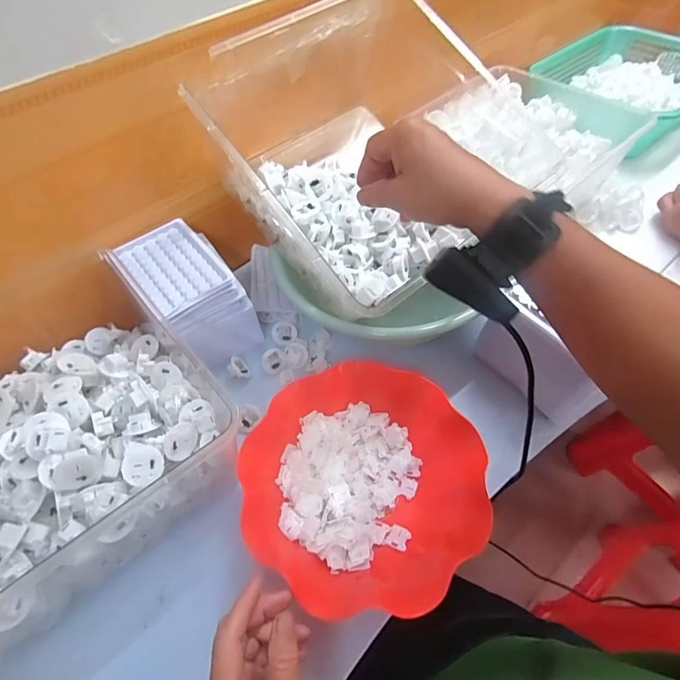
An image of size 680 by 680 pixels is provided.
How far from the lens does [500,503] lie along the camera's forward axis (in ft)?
3.572

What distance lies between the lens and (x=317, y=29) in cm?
45.3

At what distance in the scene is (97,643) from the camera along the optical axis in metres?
0.344

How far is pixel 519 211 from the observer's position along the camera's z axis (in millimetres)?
255

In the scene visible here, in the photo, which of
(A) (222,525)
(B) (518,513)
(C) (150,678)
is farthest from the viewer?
(B) (518,513)

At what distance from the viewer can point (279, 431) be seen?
418 mm

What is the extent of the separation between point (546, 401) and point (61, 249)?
564 mm

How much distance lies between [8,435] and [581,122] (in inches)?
38.06

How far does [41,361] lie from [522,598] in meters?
1.143

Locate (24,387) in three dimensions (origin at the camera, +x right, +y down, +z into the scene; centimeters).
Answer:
(-31.0, 4.7, 39.9)

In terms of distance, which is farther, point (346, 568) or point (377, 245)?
point (377, 245)

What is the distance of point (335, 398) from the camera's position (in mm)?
448

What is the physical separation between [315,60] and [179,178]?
0.218m

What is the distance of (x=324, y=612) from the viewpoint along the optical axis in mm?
316

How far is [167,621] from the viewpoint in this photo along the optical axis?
36.5 centimetres

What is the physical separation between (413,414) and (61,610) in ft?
1.174

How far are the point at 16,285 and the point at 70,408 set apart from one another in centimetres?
17.4

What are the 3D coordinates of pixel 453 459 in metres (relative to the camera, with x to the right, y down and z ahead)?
(0.113, 0.119, 0.403)

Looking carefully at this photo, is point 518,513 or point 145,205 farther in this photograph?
point 518,513

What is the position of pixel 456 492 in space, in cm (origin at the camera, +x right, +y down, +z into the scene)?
(11.2, 14.6, 38.9)

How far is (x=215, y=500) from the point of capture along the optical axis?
1.395ft

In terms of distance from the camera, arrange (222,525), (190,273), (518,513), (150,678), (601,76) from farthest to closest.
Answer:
(518,513) > (601,76) > (190,273) > (222,525) > (150,678)

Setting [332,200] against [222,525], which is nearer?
[222,525]
